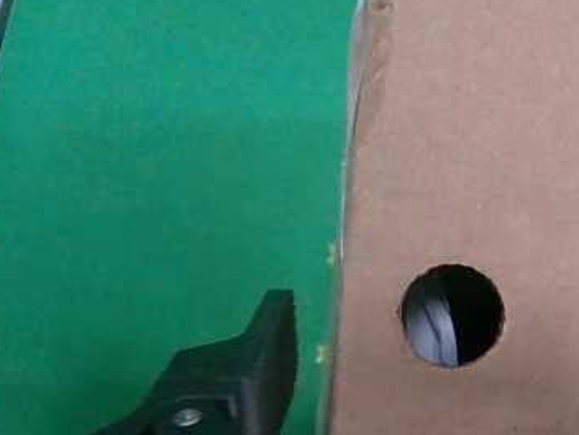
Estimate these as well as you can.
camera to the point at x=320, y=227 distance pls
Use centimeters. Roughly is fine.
37

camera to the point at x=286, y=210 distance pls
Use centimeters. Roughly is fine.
38

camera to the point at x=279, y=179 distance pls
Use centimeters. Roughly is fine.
38

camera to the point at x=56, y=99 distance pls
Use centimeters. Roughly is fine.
40

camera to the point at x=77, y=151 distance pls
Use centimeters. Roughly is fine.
40

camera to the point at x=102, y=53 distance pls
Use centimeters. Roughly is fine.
40

